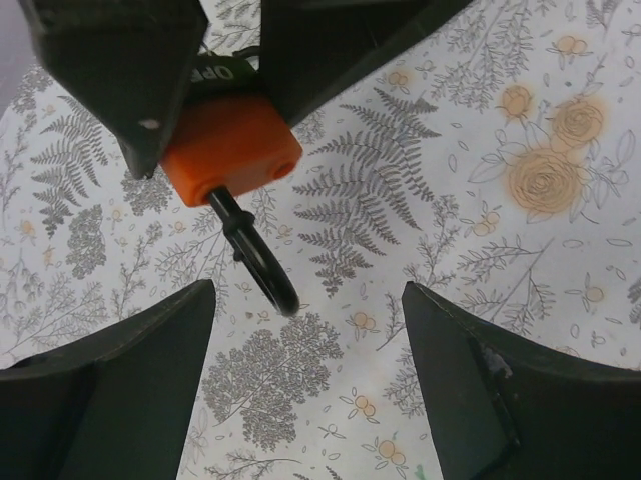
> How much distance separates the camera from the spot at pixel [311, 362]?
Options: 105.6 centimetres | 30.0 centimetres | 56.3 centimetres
30.0 centimetres
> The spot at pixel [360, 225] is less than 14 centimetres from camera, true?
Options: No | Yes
No
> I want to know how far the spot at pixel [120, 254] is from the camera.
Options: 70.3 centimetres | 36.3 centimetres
36.3 centimetres
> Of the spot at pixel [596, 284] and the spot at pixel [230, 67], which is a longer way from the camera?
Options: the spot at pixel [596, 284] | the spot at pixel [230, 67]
the spot at pixel [596, 284]
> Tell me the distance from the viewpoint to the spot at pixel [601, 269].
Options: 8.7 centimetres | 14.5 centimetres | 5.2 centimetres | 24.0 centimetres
24.0 centimetres
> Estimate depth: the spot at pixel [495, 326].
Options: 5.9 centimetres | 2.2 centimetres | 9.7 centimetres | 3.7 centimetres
9.7 centimetres
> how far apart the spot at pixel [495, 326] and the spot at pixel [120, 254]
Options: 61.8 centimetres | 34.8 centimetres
34.8 centimetres
